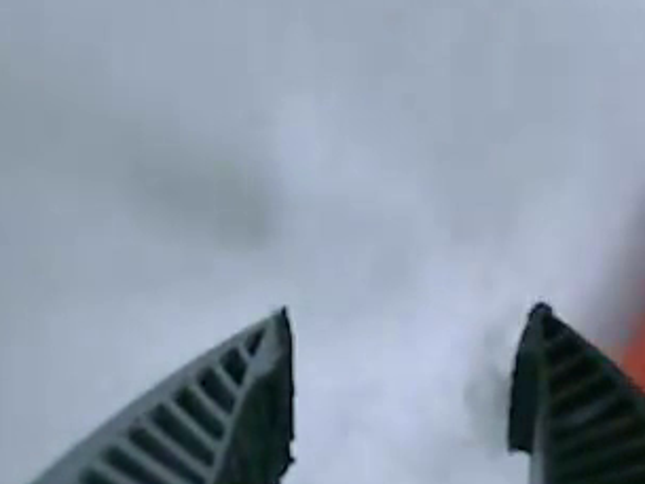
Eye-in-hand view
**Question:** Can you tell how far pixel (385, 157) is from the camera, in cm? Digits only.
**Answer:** 13.7

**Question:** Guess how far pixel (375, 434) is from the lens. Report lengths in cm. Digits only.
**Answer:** 14.7

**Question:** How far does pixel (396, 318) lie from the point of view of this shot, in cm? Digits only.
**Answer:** 14.3

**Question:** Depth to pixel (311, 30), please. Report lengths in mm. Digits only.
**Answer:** 132

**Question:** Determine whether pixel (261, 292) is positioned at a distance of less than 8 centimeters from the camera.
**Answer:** No

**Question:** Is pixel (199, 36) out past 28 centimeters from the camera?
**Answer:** No

